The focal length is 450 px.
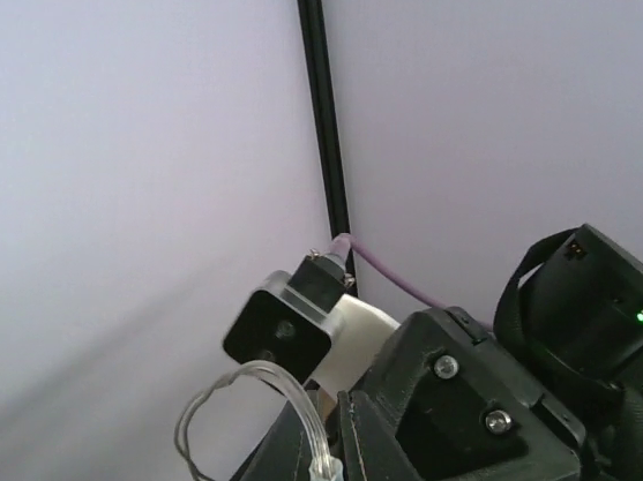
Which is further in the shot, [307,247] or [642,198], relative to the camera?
[307,247]

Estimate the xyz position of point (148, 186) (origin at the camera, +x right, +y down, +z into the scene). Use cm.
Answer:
(-20.4, -6.3, 53.5)

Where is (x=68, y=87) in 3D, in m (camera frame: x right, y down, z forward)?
(-0.246, -0.149, 0.443)

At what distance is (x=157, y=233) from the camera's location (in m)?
0.55

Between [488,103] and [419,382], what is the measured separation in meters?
0.65

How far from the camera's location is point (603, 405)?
21.7 cm

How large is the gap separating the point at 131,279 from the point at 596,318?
47.9 centimetres

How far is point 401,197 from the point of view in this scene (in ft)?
2.75

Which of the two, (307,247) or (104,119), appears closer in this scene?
(104,119)

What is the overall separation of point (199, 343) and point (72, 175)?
0.29 m

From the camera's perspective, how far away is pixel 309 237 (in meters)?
0.85

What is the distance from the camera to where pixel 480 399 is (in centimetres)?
13.5

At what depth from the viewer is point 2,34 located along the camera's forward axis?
39.2 centimetres

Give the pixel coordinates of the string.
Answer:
(311, 421)

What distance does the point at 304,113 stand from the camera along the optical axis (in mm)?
786

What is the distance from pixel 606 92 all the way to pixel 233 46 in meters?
0.51

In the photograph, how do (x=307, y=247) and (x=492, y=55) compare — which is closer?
(x=492, y=55)

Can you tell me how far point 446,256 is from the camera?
0.84 m
